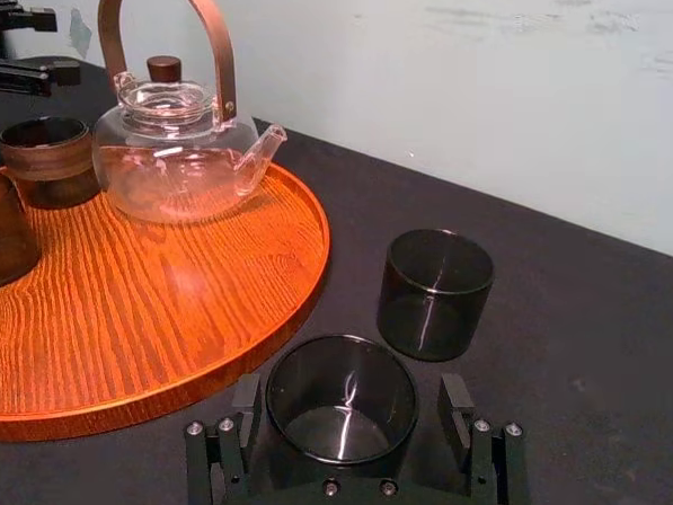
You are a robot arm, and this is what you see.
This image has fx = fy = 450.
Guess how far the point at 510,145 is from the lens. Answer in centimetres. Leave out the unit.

43.7

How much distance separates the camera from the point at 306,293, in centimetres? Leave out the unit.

29.9

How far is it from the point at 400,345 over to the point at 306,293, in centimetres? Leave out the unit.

7.1

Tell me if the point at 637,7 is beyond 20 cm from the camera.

Yes

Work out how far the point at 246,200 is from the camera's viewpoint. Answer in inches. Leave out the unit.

16.3

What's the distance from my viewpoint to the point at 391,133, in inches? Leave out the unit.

19.9

